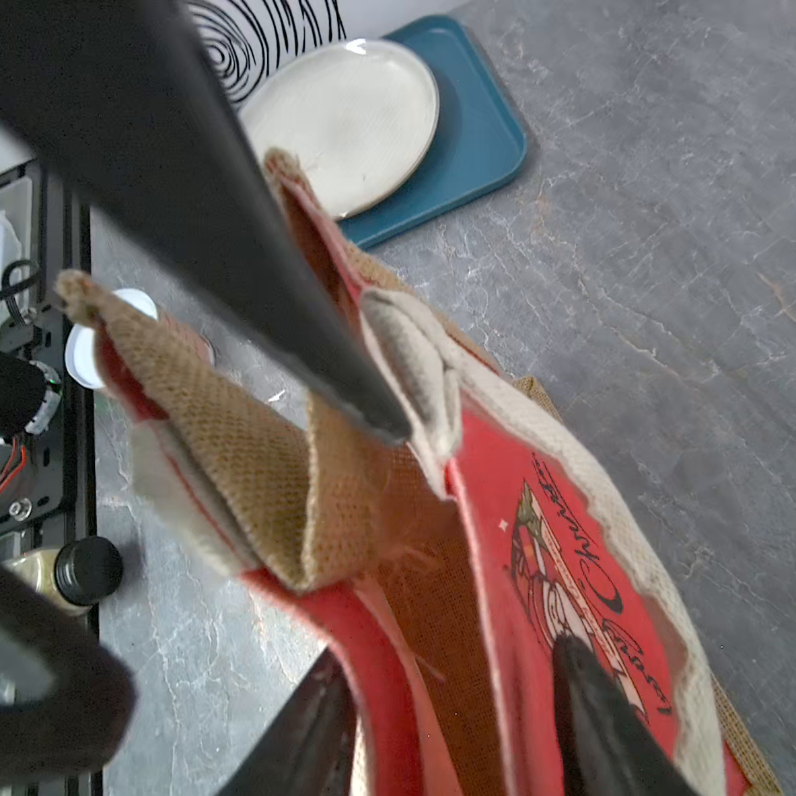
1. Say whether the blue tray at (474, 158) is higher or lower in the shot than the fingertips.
higher
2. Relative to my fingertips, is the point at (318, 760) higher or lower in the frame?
lower
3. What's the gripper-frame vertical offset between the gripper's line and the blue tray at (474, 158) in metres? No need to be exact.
up 0.09 metres
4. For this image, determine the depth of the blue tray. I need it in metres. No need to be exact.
about 0.40 metres
